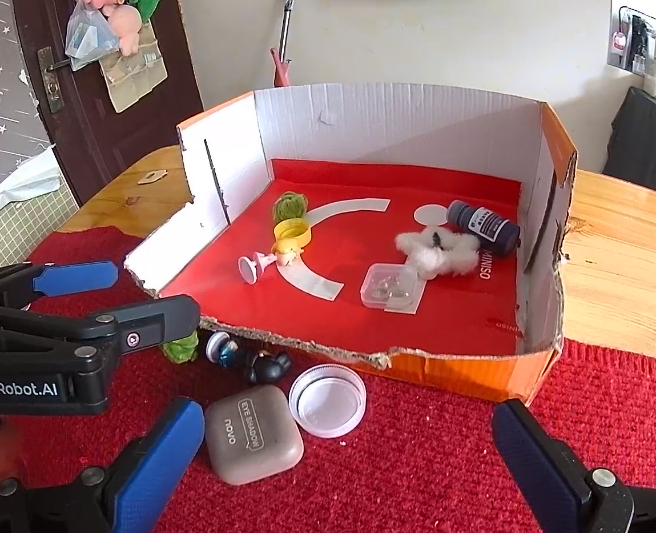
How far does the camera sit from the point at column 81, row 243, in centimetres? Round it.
38 centimetres, roughly.
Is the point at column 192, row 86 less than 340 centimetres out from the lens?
Yes.
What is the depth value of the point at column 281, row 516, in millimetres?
Somewhere near 137 millimetres.
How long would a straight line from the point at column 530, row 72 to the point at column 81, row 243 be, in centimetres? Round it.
The distance is about 133 centimetres.
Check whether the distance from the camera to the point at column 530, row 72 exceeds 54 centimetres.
Yes.
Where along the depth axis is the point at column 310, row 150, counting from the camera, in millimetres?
The point at column 310, row 150 sits about 347 millimetres away.
